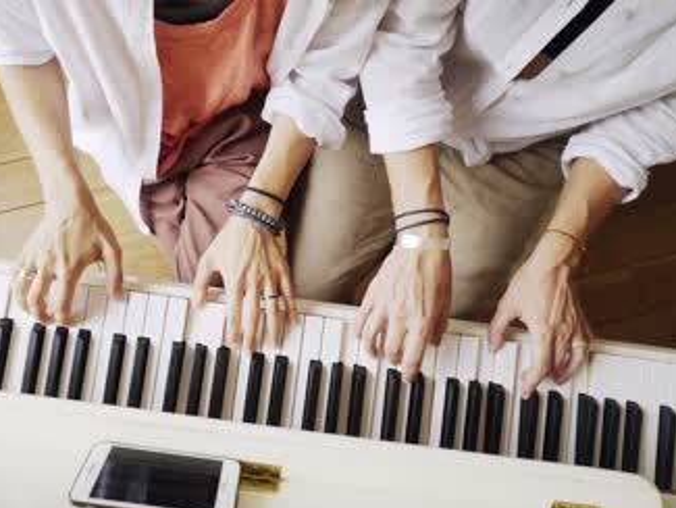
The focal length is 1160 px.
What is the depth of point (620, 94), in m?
1.236
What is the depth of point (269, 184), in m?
1.284
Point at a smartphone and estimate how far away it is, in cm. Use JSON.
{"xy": [159, 484], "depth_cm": 100.6}
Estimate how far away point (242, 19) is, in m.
1.228
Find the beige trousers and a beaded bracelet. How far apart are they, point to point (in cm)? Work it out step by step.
Beige trousers: at (367, 219), depth ≈ 141.7 cm
Beaded bracelet: at (256, 217), depth ≈ 126.0 cm
Difference in the image plane ≈ 13.3 cm
Depth difference = 141.7 - 126.0 = 15.7 cm
Distance = √(difference in the image plane² + depth difference²) = √(13.3² + 15.7²) = 20.6 cm
